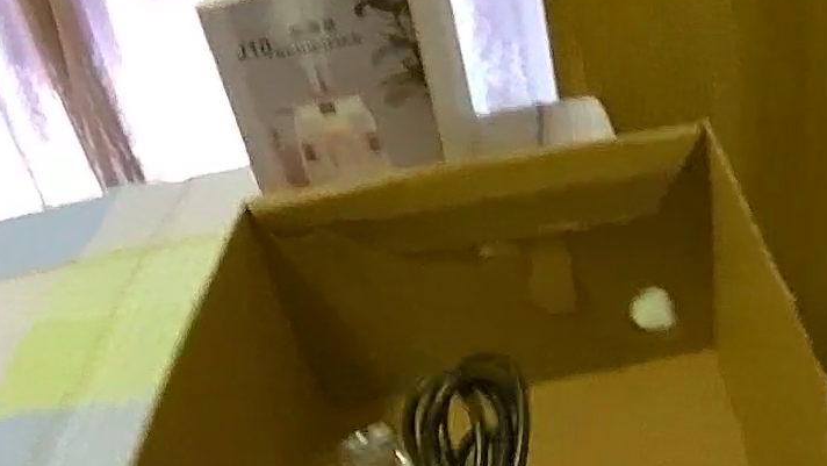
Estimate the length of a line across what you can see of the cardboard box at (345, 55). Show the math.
Actual size ≈ 15.2 cm
Endpoints: (224, 82), (456, 31)
Size in the image = √((456 - 224)² + (82 - 31)²) = 238 px
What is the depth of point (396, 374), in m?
0.438
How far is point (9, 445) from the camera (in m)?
0.476
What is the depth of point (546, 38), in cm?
65.3
